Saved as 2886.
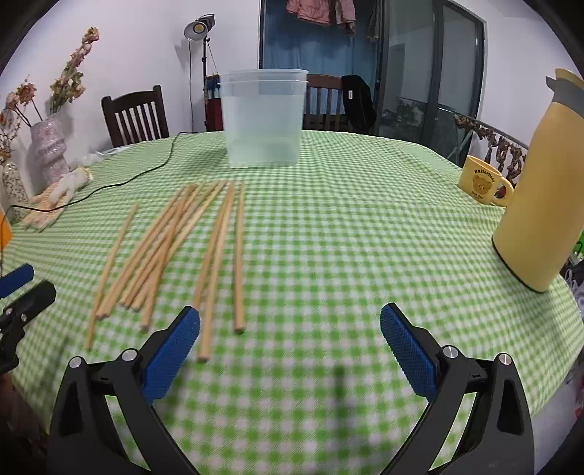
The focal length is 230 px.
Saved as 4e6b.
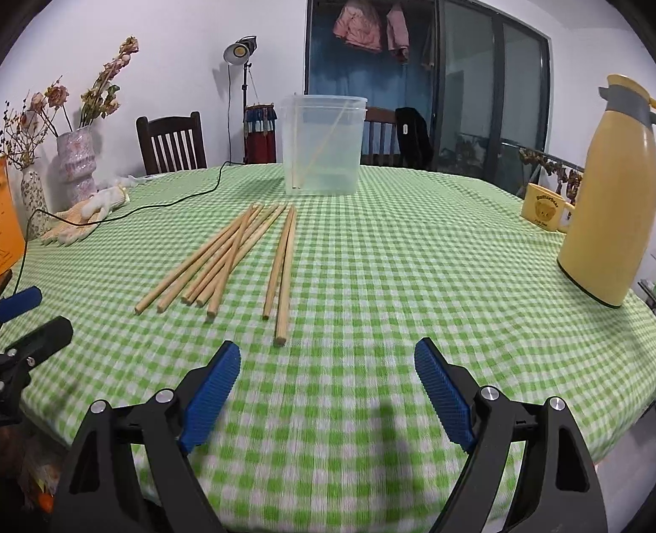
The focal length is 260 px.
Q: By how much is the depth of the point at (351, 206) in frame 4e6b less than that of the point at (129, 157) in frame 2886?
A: 0.11 m
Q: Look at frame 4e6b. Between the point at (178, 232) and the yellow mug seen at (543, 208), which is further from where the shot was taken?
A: the yellow mug seen at (543, 208)
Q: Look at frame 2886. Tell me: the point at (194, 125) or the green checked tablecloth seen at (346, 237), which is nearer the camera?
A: the green checked tablecloth seen at (346, 237)
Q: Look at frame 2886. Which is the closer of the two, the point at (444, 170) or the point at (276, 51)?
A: the point at (444, 170)
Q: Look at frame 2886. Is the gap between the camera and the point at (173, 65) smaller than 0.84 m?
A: no
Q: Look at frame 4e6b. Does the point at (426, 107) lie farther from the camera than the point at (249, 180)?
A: yes
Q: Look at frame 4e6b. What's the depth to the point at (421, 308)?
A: approx. 0.20 m
